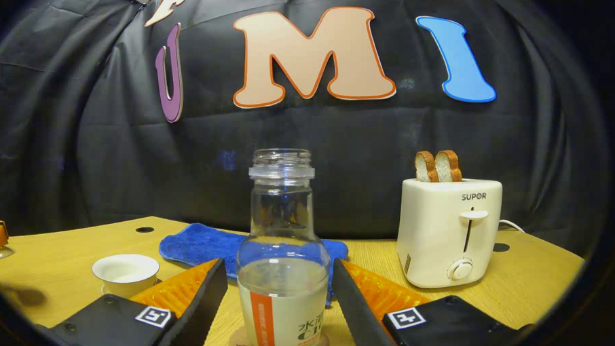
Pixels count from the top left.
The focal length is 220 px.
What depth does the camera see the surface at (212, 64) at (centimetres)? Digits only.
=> 49.9
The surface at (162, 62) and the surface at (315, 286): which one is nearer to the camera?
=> surface at (315, 286)
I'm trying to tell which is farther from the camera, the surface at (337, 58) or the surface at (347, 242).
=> surface at (347, 242)
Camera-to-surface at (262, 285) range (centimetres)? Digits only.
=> 11.5
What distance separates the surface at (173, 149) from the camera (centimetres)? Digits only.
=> 55.7
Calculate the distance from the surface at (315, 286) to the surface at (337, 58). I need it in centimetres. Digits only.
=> 50.4
